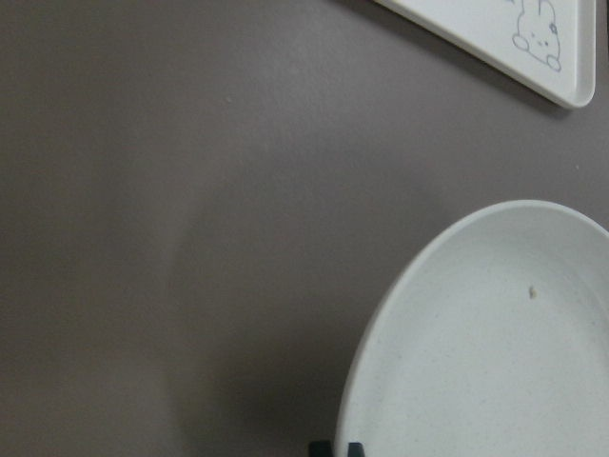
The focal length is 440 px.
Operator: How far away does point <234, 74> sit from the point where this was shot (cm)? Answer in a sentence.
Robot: From where the picture was taken, point <234, 74> is about 23.1 centimetres away.
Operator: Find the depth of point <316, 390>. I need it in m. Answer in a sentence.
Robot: In camera coordinates, point <316, 390> has a depth of 0.228 metres.
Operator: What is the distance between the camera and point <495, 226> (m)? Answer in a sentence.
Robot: In camera coordinates, point <495, 226> has a depth of 0.184 metres.
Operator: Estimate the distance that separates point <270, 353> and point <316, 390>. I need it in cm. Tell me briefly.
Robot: Straight-line distance, point <270, 353> to point <316, 390>: 3.3 centimetres.
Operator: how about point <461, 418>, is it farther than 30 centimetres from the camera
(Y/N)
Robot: N
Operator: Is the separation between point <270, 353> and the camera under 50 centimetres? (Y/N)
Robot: Y
